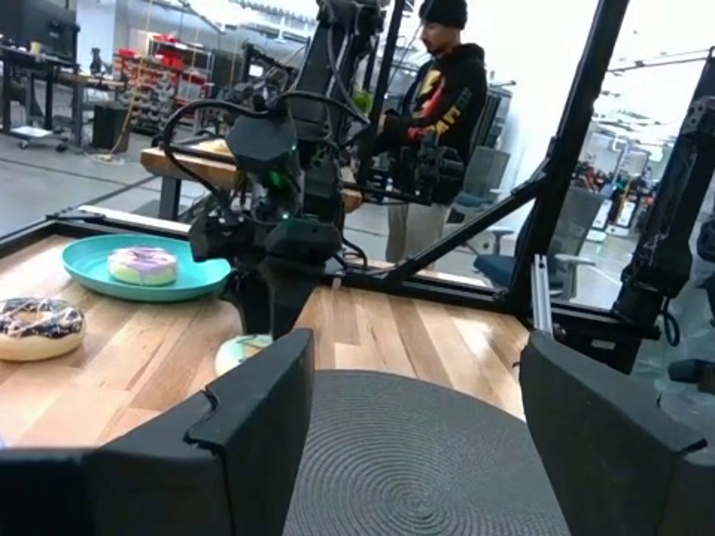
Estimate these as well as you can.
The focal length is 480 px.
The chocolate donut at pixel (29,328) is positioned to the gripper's left.
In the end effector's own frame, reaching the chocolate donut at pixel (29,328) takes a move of 12.2 inches to the left, 5.0 inches down and 10.5 inches forward.
